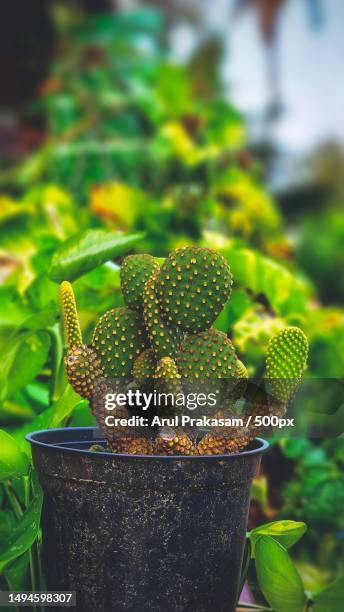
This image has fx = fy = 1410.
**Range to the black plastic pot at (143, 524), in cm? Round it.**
84 centimetres

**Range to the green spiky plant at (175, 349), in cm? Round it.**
87 centimetres

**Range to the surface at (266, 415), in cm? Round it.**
88 centimetres

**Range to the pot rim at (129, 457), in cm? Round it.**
83 centimetres

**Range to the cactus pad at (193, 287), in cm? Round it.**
85 centimetres

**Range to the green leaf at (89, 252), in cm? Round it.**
100 centimetres

